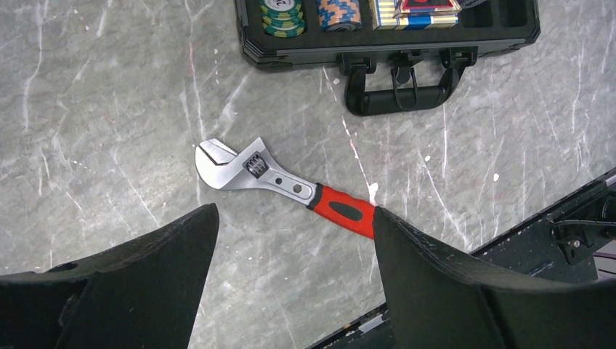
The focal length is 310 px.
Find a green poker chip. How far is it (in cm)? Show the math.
Pixel: (291, 32)
Edge pixels: (265, 30), (304, 28)
Size in pixels = sqrt((304 - 265)**2 + (30 - 28)**2) = 39 px
Physical size ~ 3.4 cm
Depth = focal length * physical size / size in pixels = 310 * 3.4 / 39 = 27.0 cm
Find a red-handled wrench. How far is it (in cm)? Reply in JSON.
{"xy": [232, 171], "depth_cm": 29.8}
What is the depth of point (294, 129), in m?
0.330
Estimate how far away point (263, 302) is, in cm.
32.4
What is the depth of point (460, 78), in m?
0.347
